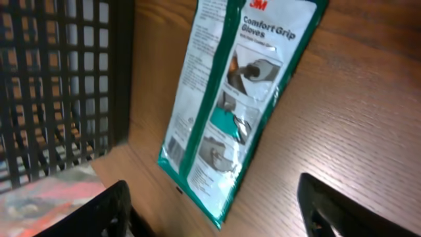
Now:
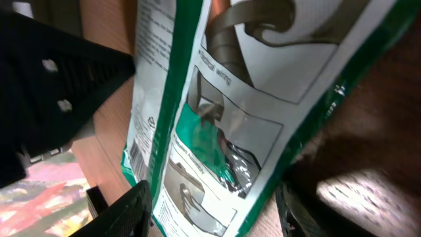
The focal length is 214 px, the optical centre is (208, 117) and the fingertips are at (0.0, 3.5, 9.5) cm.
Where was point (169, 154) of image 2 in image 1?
[204, 134]
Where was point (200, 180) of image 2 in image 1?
[223, 142]
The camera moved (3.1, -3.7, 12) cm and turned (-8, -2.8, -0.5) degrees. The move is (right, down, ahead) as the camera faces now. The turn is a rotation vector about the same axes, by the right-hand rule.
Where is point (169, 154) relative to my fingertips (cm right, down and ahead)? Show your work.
Same point in image 1: (204, 134)
Lens distortion: small
Without the rotation = (204, 134) rotated by (8, 2.8, 0.5) degrees = (214, 104)
Disparity in y = 104 − 154 = -50 px
Pixels from centre = 104 − 117 = -13 px
Depth = (focal length × move down − pixels from centre × move ahead) / disparity = (214 × (-3.7) − (-13) × 12) / (-50) = (-791.8 − (-156)) / (-50) = -635.8 / (-50) = 12.7 cm
Right of the camera = (x − centre x) × depth / focal length = (169 − 208) × 12.7 / 214 = -2.3 cm
Down from the camera = (y − centre y) × depth / focal length = (154 − 117) × 12.7 / 214 = 2.2 cm
From the fingertips = (right, down, depth) − fingertips = (-2.3, 2.2, 12.7) − (0.0, 3.5, 9.5) = (-2.3, -1.3, 3.2) cm
Between the fingers? no
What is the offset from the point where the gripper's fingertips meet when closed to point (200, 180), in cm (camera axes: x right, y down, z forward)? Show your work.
Same point in image 1: (223, 142)
Lens distortion: small
Without the rotation = (223, 142) rotated by (8, 2.8, 0.5) degrees = (233, 112)
Disparity in y = 112 − 180 = -68 px
Pixels from centre = 112 − 117 = -5 px
Depth = (focal length × move down − pixels from centre × move ahead) / disparity = (214 × (-3.7) − (-5) × 12) / (-68) = (-791.8 − (-60)) / (-68) = -731.8 / (-68) = 10.8 cm
Right of the camera = (x − centre x) × depth / focal length = (200 − 208) × 10.8 / 214 = -0.4 cm
Down from the camera = (y − centre y) × depth / focal length = (180 − 117) × 10.8 / 214 = 3.2 cm
From the fingertips = (right, down, depth) − fingertips = (-0.4, 3.2, 10.8) − (0.0, 3.5, 9.5) = (-0.4, -0.3, 1.3) cm
Between the fingers? maybe
